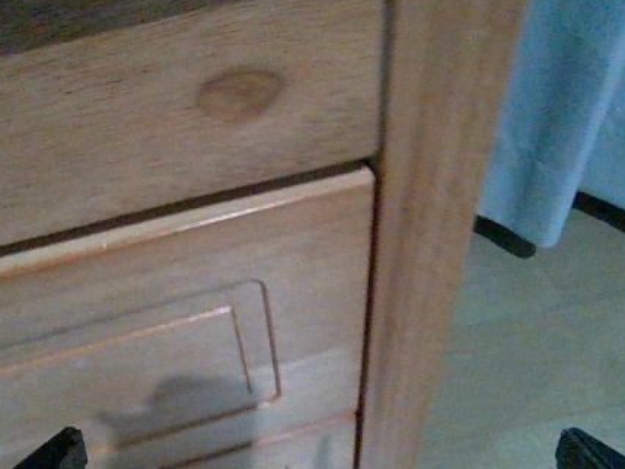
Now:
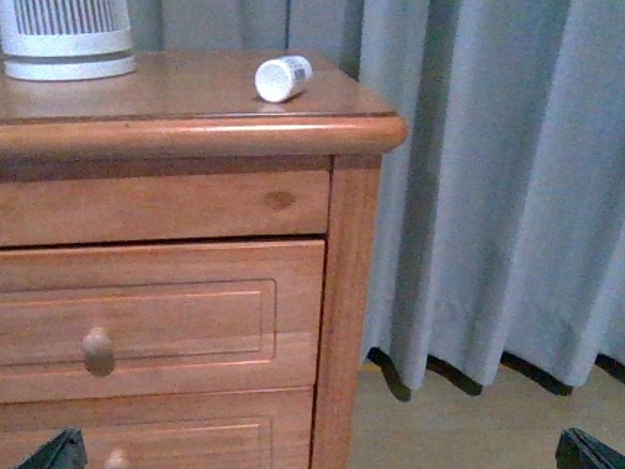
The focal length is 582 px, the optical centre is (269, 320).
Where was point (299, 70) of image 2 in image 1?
out of view
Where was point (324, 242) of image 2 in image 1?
[373, 175]
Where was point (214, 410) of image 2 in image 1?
out of view
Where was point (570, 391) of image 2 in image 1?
out of view
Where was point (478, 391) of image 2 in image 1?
[530, 255]
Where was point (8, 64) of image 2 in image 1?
out of view
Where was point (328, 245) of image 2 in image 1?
[383, 179]
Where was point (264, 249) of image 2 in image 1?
[223, 225]
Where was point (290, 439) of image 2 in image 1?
out of view
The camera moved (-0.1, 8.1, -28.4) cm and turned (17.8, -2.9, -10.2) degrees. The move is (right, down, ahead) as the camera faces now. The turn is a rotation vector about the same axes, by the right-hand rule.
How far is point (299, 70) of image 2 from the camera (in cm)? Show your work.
Match in image 1: out of view, so can't triangulate
Estimated depth ≈ 44.0 cm
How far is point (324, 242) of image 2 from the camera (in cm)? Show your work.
Match in image 1: (373, 175)
Lens distortion: small
With the camera's turn undone = (373, 175) rotated by (-17.8, 2.9, 10.2) degrees = (409, 380)
Disparity in y = 380 − 242 = 138 px
Pixels from centre = 380 − 320 = 60 px
Depth = (focal length × move down − pixels from centre × move ahead) ÷ disparity = (582 × 8.1 − 60 × (-28.4)) ÷ 138 = (4714.2 − (-1704)) ÷ 138 = 6418.2 ÷ 138 = 46.5 cm
